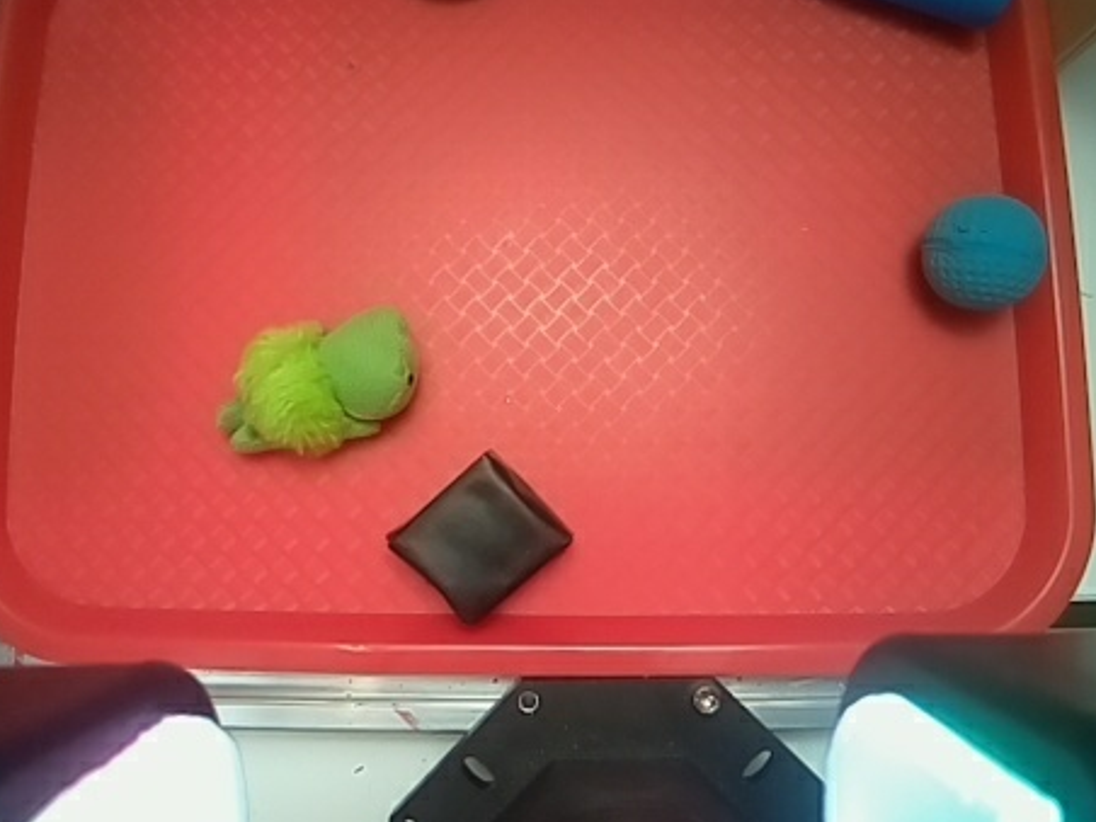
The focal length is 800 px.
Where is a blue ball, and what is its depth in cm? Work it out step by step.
Location: (983, 253)
Edge pixels: (922, 253), (1048, 253)
Size in the image = 1048 - 922 = 126 px
Real size ~ 4.1 cm
Distance = focal length * real size / size in the image = 800 * 4.1 / 126 = 26.0 cm
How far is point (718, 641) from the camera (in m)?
0.273
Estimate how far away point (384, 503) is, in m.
0.288
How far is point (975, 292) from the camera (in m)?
0.266
